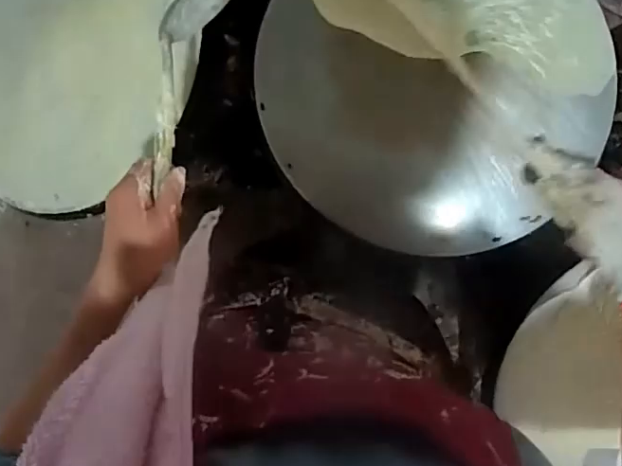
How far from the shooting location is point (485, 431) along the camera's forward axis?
1.108 ft

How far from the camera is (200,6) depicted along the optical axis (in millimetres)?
508

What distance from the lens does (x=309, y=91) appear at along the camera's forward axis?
599 mm

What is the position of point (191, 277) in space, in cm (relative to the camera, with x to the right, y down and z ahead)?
(-6.6, 2.5, 31.8)

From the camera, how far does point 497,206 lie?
58.8cm

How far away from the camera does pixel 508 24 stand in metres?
0.560

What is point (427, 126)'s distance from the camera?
584 millimetres

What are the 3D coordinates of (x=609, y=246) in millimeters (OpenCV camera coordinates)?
(263, 15, 470)

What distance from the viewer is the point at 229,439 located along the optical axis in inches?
11.11

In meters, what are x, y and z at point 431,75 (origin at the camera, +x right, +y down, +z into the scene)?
(0.121, -0.160, 0.570)

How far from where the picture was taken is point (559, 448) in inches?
22.82

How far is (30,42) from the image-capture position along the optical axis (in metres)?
0.618
